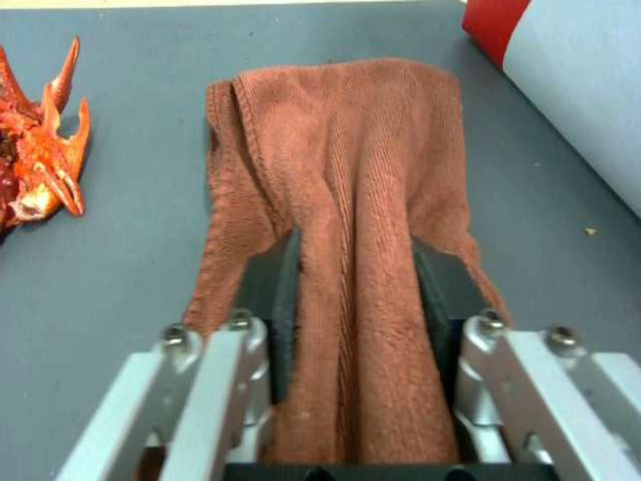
| the spot at (150,430) depth (from camera) | 6.5 centimeters. |
| the spot at (471,68) depth | 24.0 centimeters. |
| lens-to-spot at (510,379) distance | 6.9 centimeters. |
